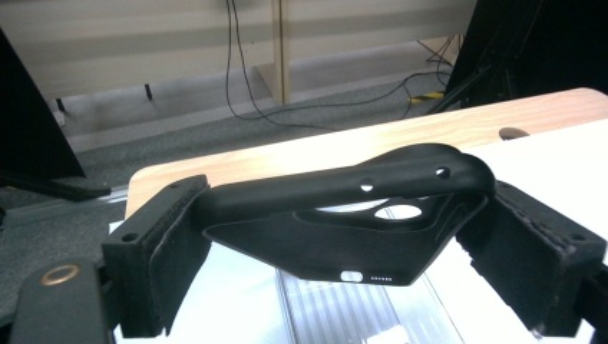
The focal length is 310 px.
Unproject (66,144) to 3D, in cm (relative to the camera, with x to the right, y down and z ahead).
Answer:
(-80.0, -9.3, 103.7)

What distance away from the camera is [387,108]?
1720 mm

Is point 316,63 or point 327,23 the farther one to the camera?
point 316,63

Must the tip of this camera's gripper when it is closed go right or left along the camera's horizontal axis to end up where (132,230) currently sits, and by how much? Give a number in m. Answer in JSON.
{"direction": "left", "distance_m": 0.048}

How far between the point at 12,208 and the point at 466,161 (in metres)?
1.621

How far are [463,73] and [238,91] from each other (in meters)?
1.174

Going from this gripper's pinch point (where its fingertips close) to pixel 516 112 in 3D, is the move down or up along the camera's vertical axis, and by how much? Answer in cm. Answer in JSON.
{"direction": "up", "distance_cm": 10.6}

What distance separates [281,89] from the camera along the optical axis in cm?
161.1

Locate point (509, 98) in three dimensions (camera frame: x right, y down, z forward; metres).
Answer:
(0.932, -0.334, 1.402)

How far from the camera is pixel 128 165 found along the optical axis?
4.560ft

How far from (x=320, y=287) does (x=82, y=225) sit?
1232 millimetres

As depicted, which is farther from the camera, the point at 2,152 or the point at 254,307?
the point at 2,152

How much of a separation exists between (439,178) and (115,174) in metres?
1.542

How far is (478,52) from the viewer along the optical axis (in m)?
1.361

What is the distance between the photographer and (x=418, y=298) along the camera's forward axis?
0.277 metres

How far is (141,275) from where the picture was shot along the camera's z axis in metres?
0.064

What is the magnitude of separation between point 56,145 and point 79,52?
378 mm

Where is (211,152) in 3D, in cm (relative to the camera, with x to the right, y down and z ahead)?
(-43.6, -8.9, 145.5)

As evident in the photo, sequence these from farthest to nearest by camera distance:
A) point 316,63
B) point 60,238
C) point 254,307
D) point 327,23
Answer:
point 316,63, point 327,23, point 60,238, point 254,307

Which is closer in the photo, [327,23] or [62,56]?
[62,56]

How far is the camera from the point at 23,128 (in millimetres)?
975

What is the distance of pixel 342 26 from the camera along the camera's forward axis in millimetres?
1471

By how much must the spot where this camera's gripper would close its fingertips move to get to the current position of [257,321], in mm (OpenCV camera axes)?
(-50, 120, 150)

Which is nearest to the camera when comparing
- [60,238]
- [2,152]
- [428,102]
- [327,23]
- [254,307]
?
[254,307]

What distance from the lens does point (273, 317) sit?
26.6 centimetres

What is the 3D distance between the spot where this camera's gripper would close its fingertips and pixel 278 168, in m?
0.306

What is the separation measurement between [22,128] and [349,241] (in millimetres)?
1263
